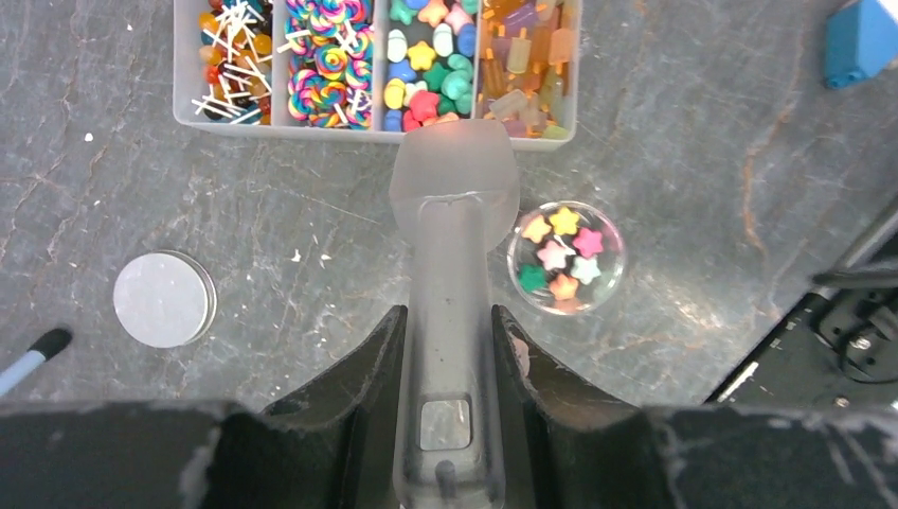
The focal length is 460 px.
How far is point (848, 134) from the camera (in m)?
0.372
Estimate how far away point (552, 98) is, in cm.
34.5
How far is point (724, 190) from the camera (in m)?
0.379
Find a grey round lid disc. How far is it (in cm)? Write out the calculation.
Pixel: (163, 301)
Edge pixels: (113, 300), (213, 300)
Size in pixels = 213 - 113 = 100 px
True size ≈ 8.4 cm
Distance from the camera = focal length × true size / size in pixels = 460 × 8.4 / 100 = 38.6 cm
